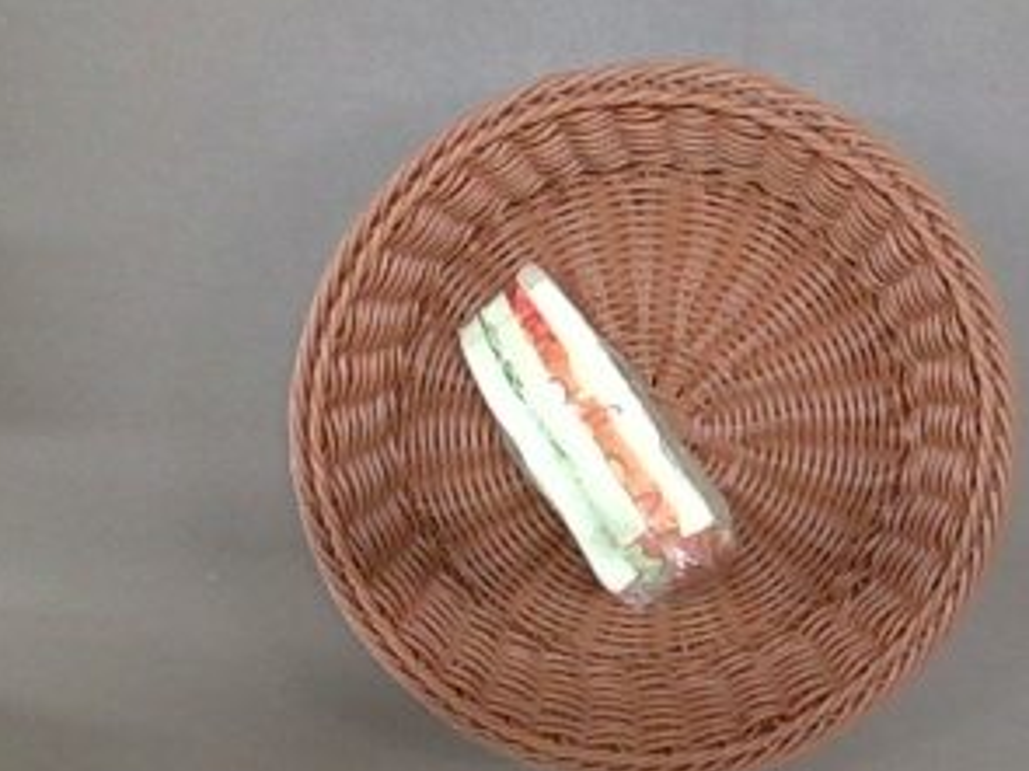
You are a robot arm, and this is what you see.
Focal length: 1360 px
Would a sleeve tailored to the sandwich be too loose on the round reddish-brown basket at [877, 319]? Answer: no
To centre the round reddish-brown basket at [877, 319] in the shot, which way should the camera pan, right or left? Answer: right
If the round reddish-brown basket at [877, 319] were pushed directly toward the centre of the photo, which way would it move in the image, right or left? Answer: left
